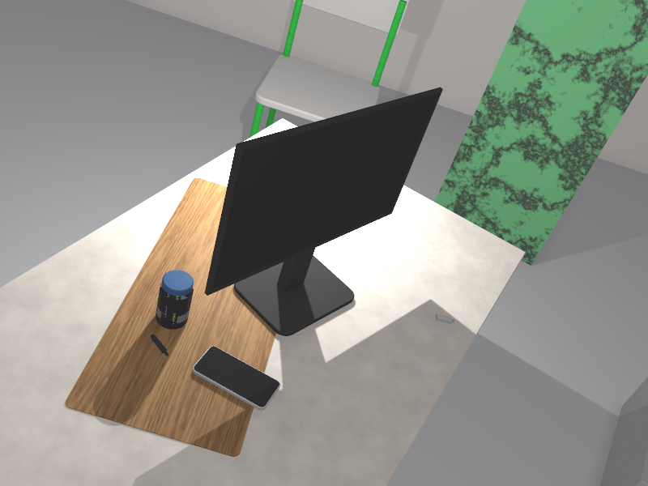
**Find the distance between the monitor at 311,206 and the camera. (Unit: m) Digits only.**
1.26

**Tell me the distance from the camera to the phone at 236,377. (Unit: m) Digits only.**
1.24

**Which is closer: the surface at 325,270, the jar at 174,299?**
jar at 174,299

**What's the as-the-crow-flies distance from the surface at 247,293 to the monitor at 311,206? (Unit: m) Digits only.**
0.25

